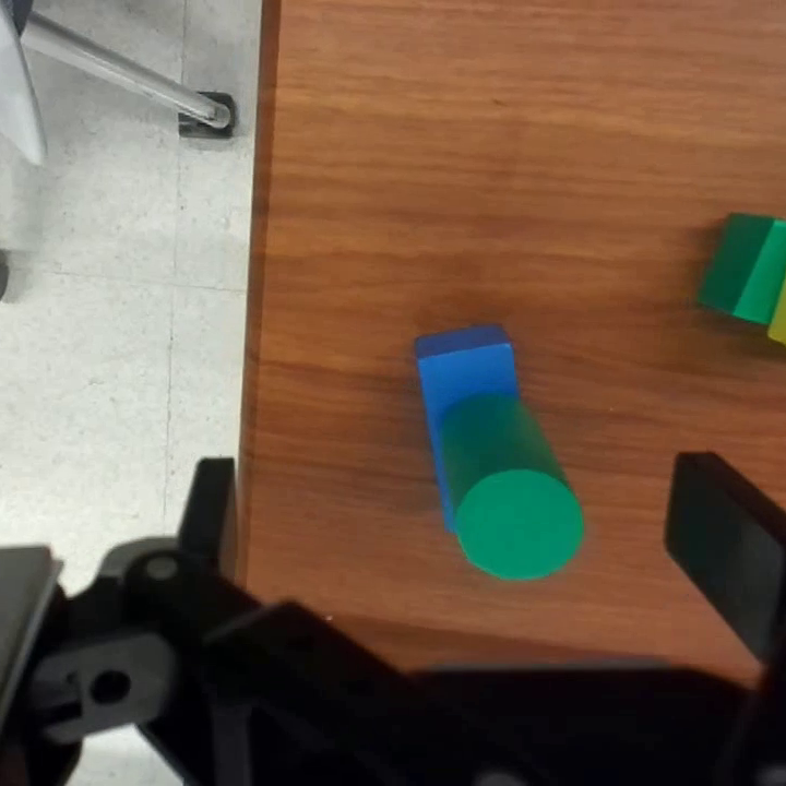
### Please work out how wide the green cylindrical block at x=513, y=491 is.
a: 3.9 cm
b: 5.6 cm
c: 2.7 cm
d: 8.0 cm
c

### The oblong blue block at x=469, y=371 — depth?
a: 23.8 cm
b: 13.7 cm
a

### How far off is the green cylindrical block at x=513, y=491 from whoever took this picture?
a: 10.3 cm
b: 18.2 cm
b

